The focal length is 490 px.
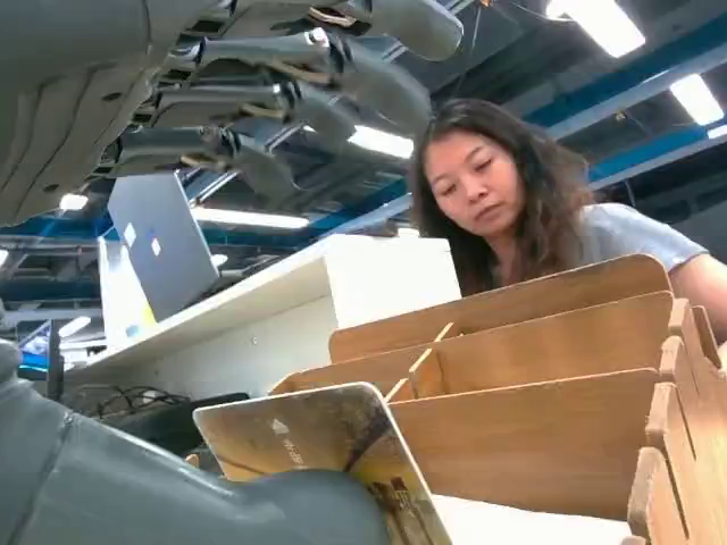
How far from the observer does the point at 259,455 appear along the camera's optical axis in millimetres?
98

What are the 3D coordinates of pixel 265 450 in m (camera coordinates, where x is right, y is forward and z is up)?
(-0.020, 0.096, -0.035)

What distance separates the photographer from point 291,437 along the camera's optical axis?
0.091 m

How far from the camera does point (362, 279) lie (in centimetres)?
47.3

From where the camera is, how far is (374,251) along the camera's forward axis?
1.604 feet

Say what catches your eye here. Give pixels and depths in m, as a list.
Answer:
- card [319, 437]: 0.086 m

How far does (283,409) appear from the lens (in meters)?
0.088

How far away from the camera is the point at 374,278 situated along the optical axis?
1.582ft

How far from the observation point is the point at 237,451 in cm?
10.2

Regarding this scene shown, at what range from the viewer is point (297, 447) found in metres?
0.091
